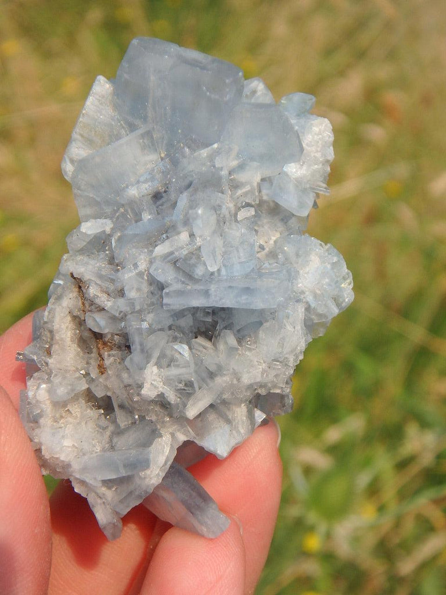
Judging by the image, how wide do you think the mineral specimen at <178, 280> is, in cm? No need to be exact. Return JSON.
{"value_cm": 4}
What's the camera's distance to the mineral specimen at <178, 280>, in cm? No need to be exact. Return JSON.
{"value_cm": 14}
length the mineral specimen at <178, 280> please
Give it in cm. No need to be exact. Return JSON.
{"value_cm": 8}
